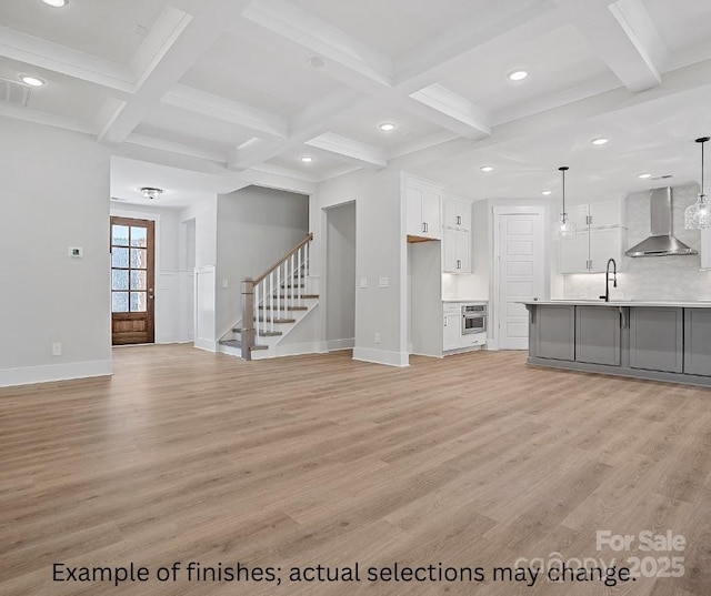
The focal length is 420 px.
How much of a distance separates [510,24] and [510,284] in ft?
17.6

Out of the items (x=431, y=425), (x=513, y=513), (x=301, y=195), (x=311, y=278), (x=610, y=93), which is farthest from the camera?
(x=301, y=195)

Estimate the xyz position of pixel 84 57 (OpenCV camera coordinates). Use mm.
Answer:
(-2283, -2035, 3574)

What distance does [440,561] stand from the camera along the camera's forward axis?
5.03 feet

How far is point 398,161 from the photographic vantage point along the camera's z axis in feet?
19.2

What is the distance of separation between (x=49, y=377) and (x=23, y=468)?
2829mm

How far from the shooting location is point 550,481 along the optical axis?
7.20ft

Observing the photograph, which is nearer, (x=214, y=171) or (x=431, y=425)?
(x=431, y=425)

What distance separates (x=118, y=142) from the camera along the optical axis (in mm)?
4996

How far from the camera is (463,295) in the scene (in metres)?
8.02

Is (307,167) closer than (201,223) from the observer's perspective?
Yes

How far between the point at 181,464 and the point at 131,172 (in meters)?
5.43

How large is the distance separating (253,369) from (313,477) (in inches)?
140

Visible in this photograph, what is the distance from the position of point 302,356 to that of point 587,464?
189 inches

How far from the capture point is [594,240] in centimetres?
739

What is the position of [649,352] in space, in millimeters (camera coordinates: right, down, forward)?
(3397, 629, 4895)

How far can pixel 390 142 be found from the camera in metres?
5.57

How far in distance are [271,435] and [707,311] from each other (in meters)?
4.65

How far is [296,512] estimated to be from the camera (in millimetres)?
1869

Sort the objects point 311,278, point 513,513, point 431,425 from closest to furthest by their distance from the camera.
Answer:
point 513,513
point 431,425
point 311,278

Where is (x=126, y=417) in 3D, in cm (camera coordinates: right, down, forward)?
(-179, 94, 331)

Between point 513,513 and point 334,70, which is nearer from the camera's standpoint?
point 513,513

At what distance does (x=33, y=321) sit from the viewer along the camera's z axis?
4613 millimetres
